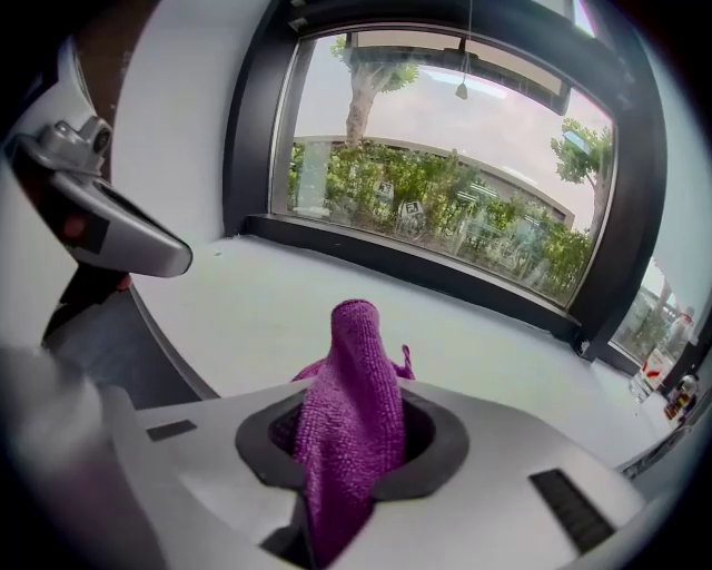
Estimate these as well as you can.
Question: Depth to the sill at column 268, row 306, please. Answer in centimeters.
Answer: 18.7 centimeters.

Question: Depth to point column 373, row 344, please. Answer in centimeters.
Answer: 8.4 centimeters.

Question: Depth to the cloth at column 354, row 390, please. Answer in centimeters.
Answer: 7.1 centimeters.

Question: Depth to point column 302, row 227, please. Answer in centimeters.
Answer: 32.8 centimeters.

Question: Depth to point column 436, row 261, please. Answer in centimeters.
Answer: 28.0 centimeters.

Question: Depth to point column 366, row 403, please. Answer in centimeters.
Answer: 6.4 centimeters.

